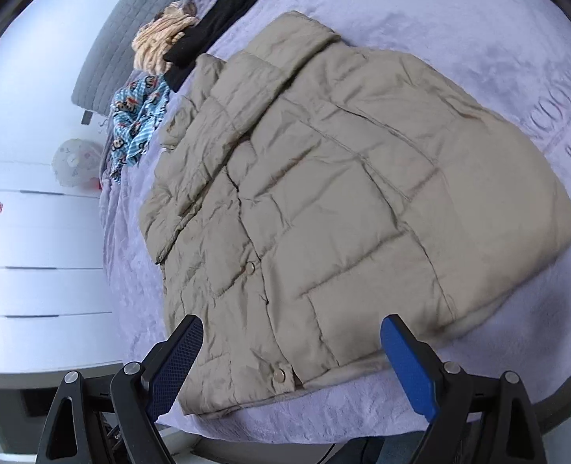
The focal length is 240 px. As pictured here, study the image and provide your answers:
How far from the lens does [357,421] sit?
158mm

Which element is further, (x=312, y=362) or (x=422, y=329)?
(x=312, y=362)

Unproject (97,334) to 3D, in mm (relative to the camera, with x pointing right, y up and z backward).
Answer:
(-1392, -704, -1257)

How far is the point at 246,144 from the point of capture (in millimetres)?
311

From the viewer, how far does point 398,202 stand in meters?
0.163

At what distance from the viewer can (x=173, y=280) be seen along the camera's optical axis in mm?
390

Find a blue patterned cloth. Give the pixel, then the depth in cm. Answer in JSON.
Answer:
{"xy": [139, 117], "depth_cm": 71.5}

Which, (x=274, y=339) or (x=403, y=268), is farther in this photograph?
(x=274, y=339)

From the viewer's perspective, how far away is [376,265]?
0.534ft

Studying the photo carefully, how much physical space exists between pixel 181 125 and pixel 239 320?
1.285 feet

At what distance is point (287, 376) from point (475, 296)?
0.167m

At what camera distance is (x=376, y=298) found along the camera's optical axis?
0.510 ft

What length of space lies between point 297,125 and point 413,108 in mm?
129

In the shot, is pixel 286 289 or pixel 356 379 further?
pixel 286 289

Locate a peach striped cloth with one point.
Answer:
(163, 35)

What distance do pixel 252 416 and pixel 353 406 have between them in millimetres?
139

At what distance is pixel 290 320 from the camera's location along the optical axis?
0.198 metres

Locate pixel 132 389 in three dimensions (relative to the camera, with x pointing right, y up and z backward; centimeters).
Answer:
(-5.1, -5.0, -5.5)

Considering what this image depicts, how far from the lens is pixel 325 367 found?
170 mm
